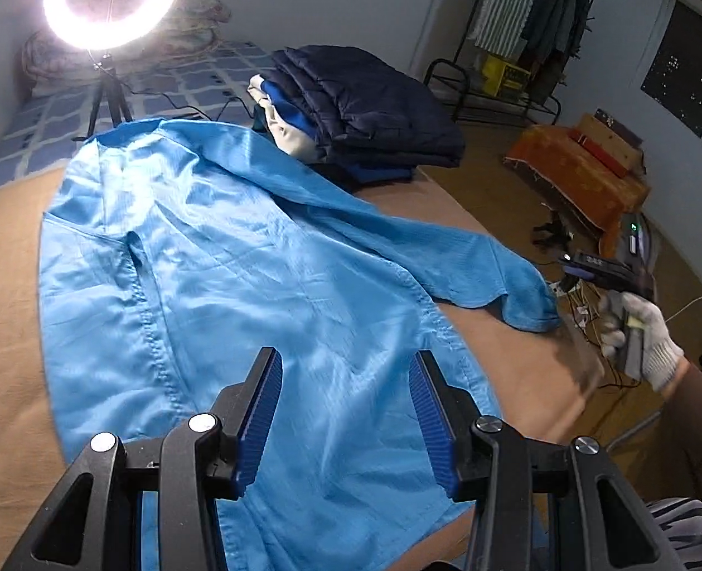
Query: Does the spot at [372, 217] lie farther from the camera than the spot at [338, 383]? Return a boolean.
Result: true
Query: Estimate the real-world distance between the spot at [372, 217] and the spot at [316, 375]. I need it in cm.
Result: 22.2 cm
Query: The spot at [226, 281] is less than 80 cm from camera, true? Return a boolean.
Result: true
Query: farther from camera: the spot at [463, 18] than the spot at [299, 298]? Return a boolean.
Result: true
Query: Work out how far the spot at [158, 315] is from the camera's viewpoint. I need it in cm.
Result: 30.2 cm
